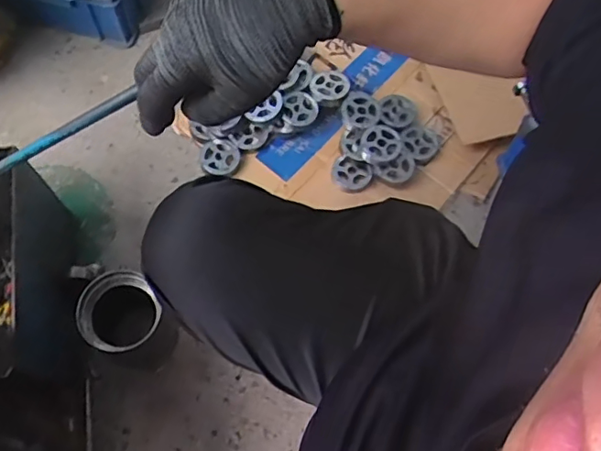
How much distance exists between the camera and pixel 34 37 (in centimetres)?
121.5

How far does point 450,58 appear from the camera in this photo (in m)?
0.454

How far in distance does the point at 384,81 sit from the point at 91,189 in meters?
0.641

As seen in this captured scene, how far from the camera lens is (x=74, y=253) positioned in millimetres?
969

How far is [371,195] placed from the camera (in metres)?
1.086

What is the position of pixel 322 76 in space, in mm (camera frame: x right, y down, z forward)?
(45, -299, 1112)

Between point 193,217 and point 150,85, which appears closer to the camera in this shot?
point 150,85

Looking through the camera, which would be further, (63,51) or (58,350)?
(63,51)

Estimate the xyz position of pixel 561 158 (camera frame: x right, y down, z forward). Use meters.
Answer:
(0.151, -0.039, 0.320)

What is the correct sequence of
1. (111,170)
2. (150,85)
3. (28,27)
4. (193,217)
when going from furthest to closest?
1. (28,27)
2. (111,170)
3. (193,217)
4. (150,85)

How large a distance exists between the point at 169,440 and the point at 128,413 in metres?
0.080

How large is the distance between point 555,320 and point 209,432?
77.0cm

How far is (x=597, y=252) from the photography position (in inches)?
10.20

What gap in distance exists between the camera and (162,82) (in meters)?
0.387

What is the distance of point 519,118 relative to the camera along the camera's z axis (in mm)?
1168

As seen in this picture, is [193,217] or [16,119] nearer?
[193,217]

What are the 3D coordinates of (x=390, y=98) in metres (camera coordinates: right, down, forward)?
(0.189, -0.266, 1.160)

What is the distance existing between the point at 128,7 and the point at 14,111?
32.8 centimetres

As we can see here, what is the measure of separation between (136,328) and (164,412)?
14.7 cm

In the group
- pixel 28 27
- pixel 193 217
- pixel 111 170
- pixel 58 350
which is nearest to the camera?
pixel 193 217

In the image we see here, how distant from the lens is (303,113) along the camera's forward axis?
1.102 meters

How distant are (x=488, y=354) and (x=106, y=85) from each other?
109.5cm

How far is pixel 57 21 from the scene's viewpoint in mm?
1184
